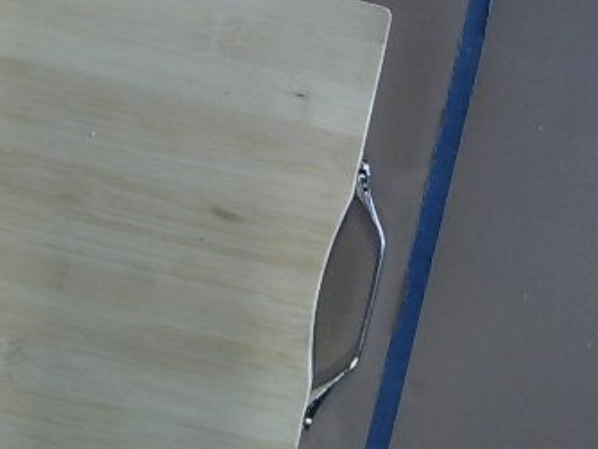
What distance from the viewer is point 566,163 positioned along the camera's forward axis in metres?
0.35

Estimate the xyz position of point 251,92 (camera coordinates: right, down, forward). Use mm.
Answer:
(-20, -56, 349)

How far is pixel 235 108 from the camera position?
351 millimetres

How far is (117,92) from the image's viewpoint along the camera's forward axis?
354 mm

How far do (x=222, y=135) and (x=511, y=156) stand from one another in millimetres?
125

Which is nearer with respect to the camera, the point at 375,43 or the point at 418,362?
the point at 375,43

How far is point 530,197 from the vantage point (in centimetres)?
35.6

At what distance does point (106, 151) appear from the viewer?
1.170 ft

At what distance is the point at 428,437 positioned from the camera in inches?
14.56

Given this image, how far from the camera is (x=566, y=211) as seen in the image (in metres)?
0.35

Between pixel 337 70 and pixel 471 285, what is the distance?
0.11 m

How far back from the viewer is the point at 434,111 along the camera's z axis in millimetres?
355

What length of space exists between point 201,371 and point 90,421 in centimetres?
5.2

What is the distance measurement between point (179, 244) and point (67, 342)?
0.06 m

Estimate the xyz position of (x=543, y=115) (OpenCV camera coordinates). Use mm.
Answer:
(106, -47, 352)

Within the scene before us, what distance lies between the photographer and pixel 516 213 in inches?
14.05

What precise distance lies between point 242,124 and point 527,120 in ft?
0.40

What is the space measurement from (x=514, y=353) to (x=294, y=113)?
0.467 feet

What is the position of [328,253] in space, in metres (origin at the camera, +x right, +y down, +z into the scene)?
(0.013, 0.012, 0.355)
